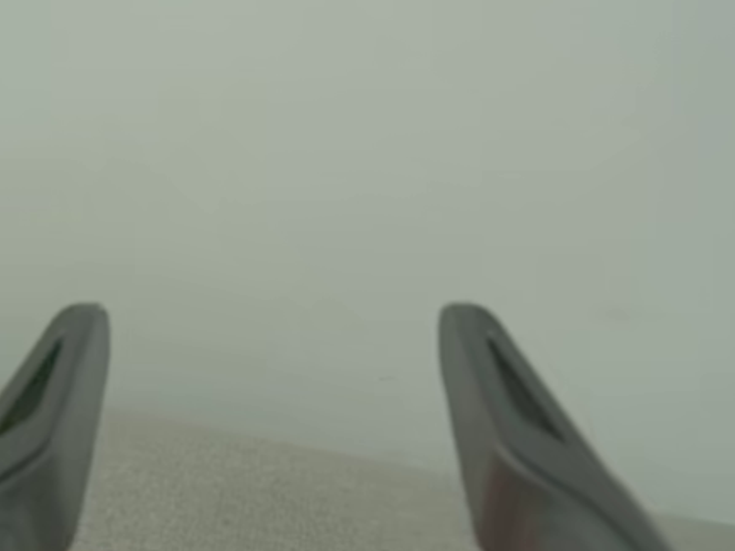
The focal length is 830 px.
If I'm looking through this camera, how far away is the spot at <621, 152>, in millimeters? 617
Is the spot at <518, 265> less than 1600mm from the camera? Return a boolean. True
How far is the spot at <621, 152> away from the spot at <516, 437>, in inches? 22.4
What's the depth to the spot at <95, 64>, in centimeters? 61.2
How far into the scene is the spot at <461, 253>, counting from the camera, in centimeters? 64.3
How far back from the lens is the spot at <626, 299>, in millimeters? 648
